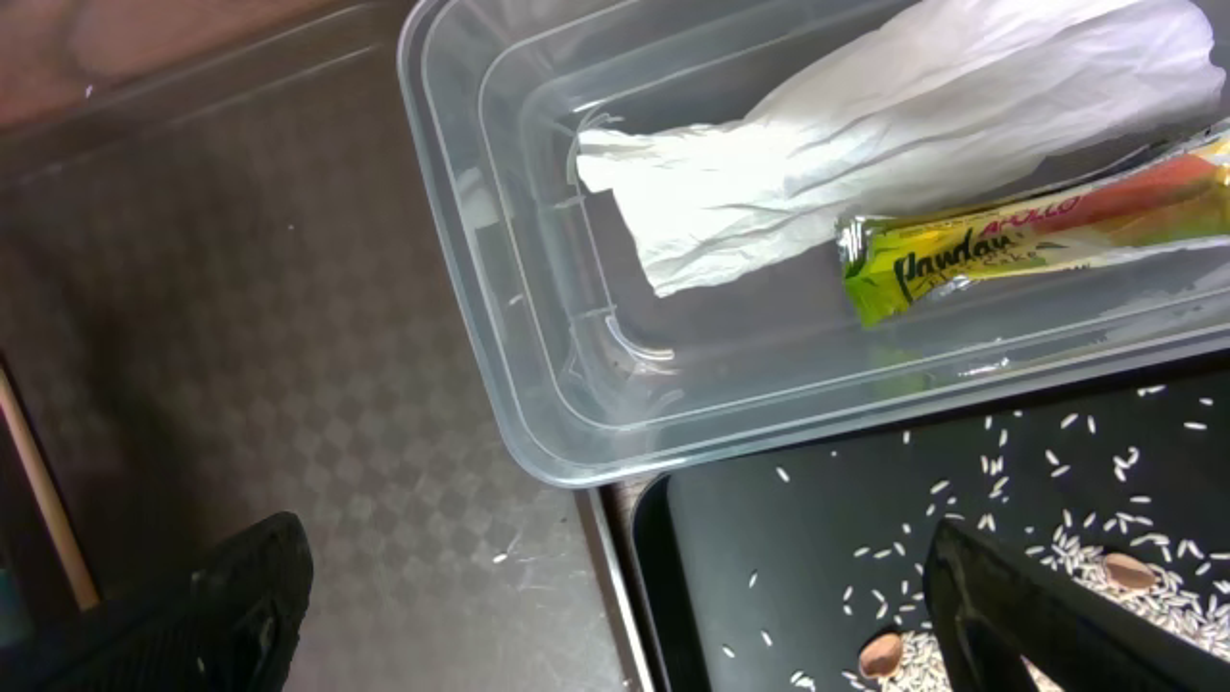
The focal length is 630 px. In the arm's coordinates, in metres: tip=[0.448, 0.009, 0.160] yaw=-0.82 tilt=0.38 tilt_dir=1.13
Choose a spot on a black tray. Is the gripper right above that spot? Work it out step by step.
Black tray: pixel (727, 521)
Going straight down, the gripper lands at: (648, 462)
Gap right in the picture ≈ 0.024 m
Gap up in the picture ≈ -0.052 m
Picture right, in the arm's axes = (cos(yaw), sin(yaw)) = (cos(-0.82), sin(-0.82)) = (0.682, -0.731)
Picture up, in the arm's axes = (-sin(yaw), cos(yaw)) = (0.731, 0.682)
Move = gap right × picture right + gap up × picture up = 0.024 × (0.682, -0.731) + (-0.052) × (0.731, 0.682) = (-0.022, -0.053) m
Target = tip + move = (0.448, 0.009) + (-0.022, -0.053) = (0.426, -0.044) m
Distance to move = √((-0.022)² + (-0.053)²) = 0.057 m
Lined up (within 0.02 m)? 0.057 ≥ 0.02, so no
